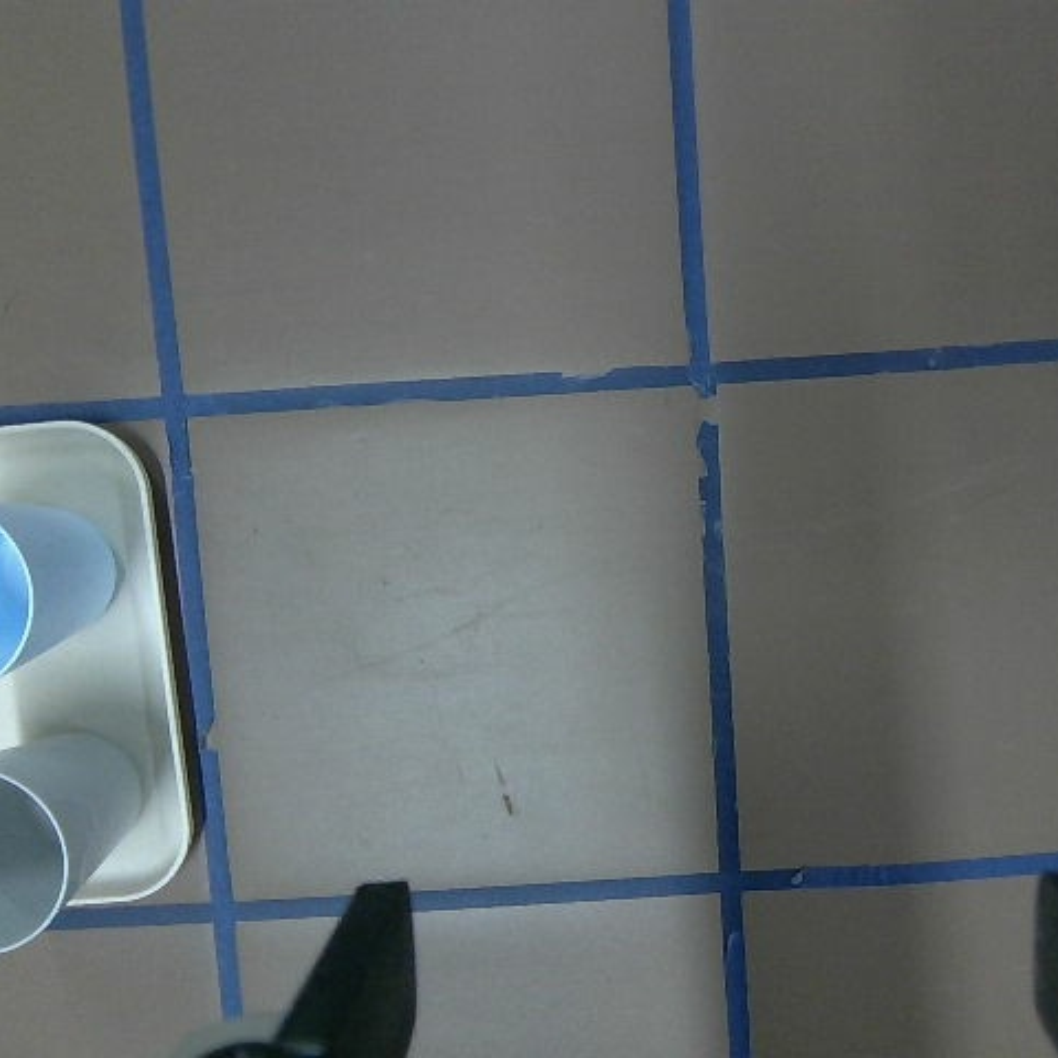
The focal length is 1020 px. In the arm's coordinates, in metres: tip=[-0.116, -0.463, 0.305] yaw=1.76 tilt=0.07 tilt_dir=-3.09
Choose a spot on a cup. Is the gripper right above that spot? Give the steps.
Cup: at (7, 827)
Going straight down, the gripper lands at: (665, 625)
Error right in the picture ≈ -0.295 m
Error up in the picture ≈ -0.080 m
Picture right, in the arm's axes = (cos(yaw), sin(yaw)) = (cos(1.76), sin(1.76)) = (-0.188, 0.982)
Picture up, in the arm's axes = (-sin(yaw), cos(yaw)) = (-0.982, -0.188)
Move = error right × picture right + error up × picture up = -0.295 × (-0.188, 0.982) + (-0.080) × (-0.982, -0.188) = (0.134, -0.275) m
New position = tip + move = (-0.116, -0.463) + (0.134, -0.275) = (0.018, -0.738) m
Length of the move = √(0.134² + (-0.275)²) = 0.306 m
Lined up (within 0.02 m)? 0.306 ≥ 0.02, so no
